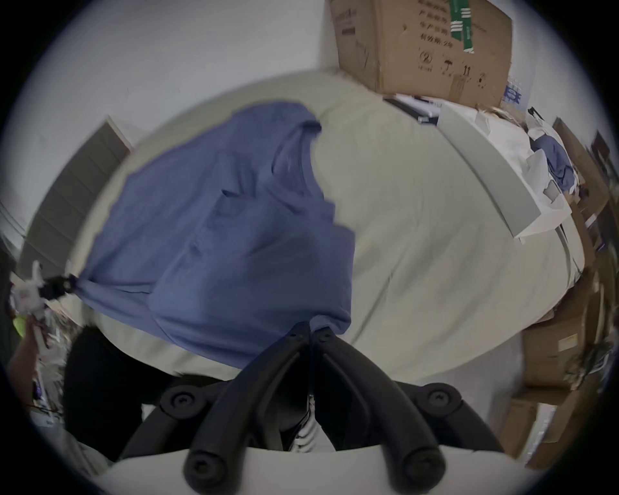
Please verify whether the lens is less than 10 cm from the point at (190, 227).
No
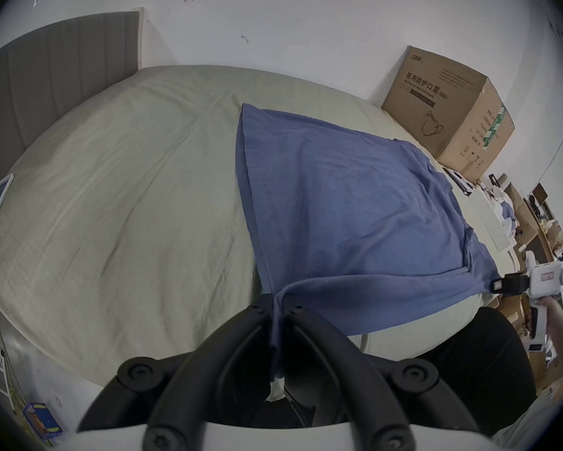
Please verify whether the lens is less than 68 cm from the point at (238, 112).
Yes
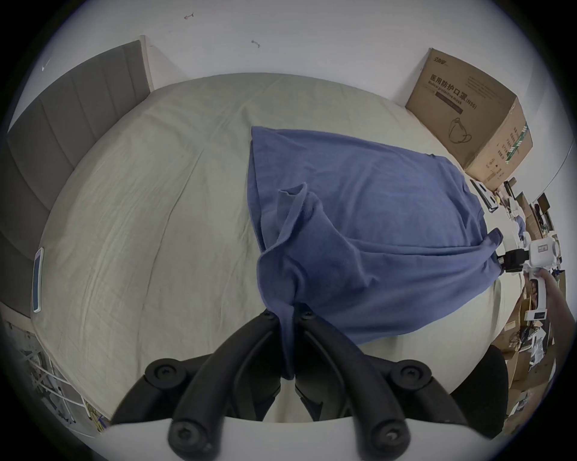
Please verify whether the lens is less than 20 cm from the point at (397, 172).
No
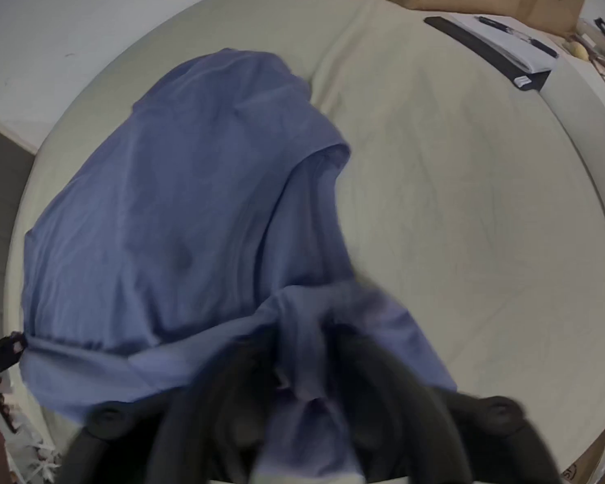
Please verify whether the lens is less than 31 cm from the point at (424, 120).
Yes
